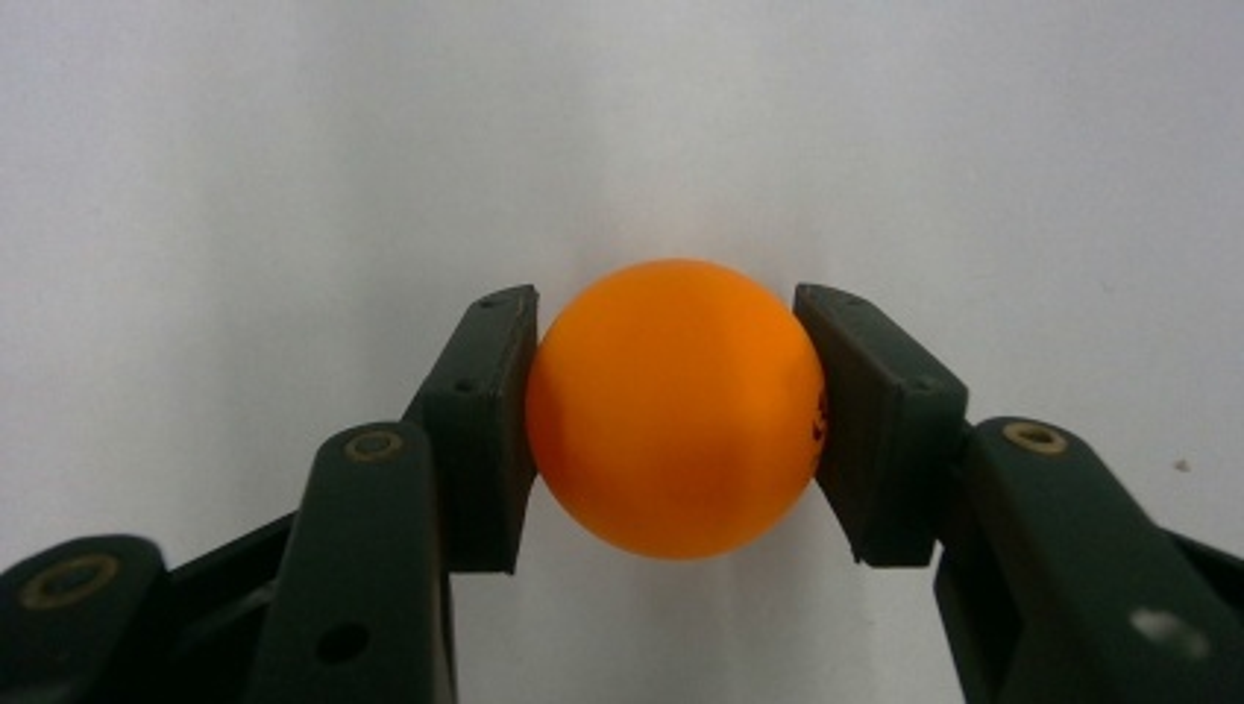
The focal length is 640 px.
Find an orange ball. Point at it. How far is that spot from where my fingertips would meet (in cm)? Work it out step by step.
Where the fingertips would meet: pixel (671, 389), depth ≈ 11.2 cm
Orange ball: pixel (676, 385), depth ≈ 7.7 cm
Ahead = object depth − fingertip depth = 7.7 − 11.2 = -3.5 cm
Right of the fingertips ≈ -0.2 cm
Down from the fingertips ≈ -0.2 cm
Total distance = √(ahead² + right² + down²) = √((-3.5)² + (-0.2)² + (-0.2)²) = 3.5 cm
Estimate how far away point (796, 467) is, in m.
0.080
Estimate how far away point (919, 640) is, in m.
0.113
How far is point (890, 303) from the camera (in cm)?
11.5
